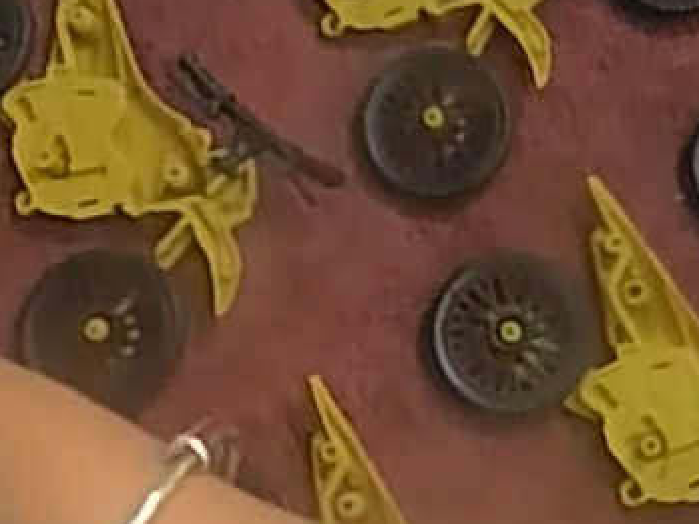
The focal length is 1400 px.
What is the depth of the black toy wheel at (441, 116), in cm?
34.5
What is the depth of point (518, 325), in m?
0.328
